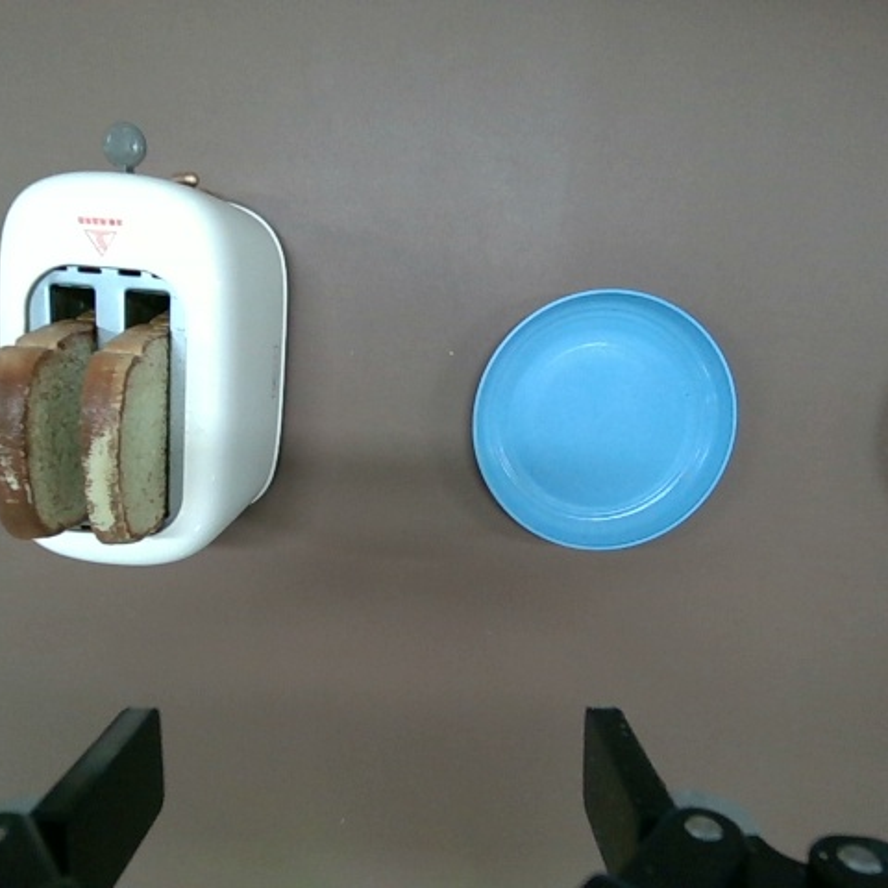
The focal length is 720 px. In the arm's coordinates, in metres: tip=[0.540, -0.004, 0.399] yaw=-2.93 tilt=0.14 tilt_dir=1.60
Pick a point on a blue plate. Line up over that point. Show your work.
Blue plate: at (607, 420)
Going straight down, the gripper lands at: (420, 413)
Error right in the picture: about 0.145 m
Error up in the picture: about -0.009 m
Picture right, in the arm's axes = (cos(yaw), sin(yaw)) = (cos(-2.93), sin(-2.93)) = (-0.978, -0.210)
Picture up, in the arm's axes = (-sin(yaw), cos(yaw)) = (0.210, -0.978)
Move = error right * picture right + error up * picture up = 0.145 * (-0.978, -0.210) + (-0.009) * (0.210, -0.978) = (-0.144, -0.022) m
Target = tip + move = (0.540, -0.004) + (-0.144, -0.022) = (0.396, -0.026) m
Length of the move = sqrt((-0.144)^2 + (-0.022)^2) = 0.146 m
Lined up to begin with (within 0.02 m)? 0.146 >= 0.02, so no
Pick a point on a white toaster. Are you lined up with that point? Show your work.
White toaster: at (221, 370)
Going straight down, the gripper lands at: (420, 413)
Error right in the picture: about -0.107 m
Error up in the picture: about 0.053 m
Picture right, in the arm's axes = (cos(yaw), sin(yaw)) = (cos(-2.93), sin(-2.93)) = (-0.978, -0.210)
Picture up, in the arm's axes = (-sin(yaw), cos(yaw)) = (0.210, -0.978)
Move = error right * picture right + error up * picture up = -0.107 * (-0.978, -0.210) + 0.053 * (0.210, -0.978) = (0.116, -0.029) m
Target = tip + move = (0.540, -0.004) + (0.116, -0.029) = (0.656, -0.033) m
Length of the move = sqrt(0.116^2 + (-0.029)^2) = 0.120 m
Lined up (within 0.02 m)? 0.120 >= 0.02, so no
